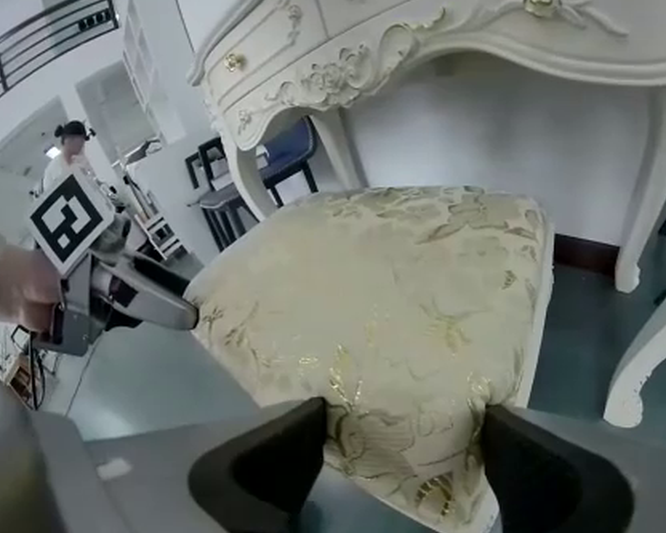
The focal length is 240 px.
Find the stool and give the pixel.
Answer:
(388,304)

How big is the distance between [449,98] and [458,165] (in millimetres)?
194

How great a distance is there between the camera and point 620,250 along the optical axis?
1.089ft

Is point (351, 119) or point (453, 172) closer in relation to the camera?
point (453, 172)

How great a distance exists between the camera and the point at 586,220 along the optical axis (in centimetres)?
40.8

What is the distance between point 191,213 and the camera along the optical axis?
4.931 feet

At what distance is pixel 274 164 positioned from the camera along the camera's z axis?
0.90 m

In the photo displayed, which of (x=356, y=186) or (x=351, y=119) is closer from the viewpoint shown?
(x=351, y=119)

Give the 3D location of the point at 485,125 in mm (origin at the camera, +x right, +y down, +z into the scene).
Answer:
(366, -378, 496)

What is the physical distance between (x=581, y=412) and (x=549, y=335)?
0.20 metres

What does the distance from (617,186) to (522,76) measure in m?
0.35

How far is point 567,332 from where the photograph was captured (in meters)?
0.38

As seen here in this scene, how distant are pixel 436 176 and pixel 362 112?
12.93 inches

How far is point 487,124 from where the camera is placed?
49.1 centimetres

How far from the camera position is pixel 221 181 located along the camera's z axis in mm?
892

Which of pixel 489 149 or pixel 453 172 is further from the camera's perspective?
pixel 453 172

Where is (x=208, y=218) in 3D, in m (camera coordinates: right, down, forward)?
(-0.796, -0.306, 1.550)

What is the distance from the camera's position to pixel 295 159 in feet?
2.76
